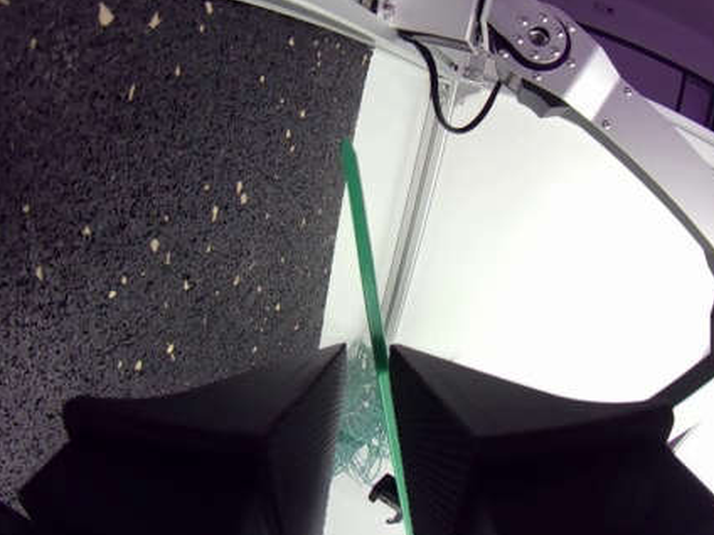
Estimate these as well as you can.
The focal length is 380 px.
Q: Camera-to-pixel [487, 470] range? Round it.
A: Approx. 0.04 meters
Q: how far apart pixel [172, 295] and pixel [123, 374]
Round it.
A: Approx. 0.04 meters
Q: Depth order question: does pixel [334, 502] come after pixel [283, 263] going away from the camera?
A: Yes
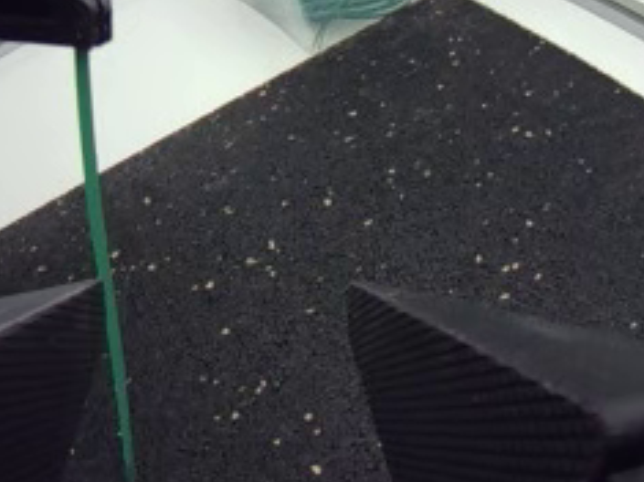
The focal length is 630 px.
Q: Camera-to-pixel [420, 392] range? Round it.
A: Approx. 0.08 meters
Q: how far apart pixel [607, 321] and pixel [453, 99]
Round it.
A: Approx. 0.22 meters
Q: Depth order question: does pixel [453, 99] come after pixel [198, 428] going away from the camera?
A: Yes
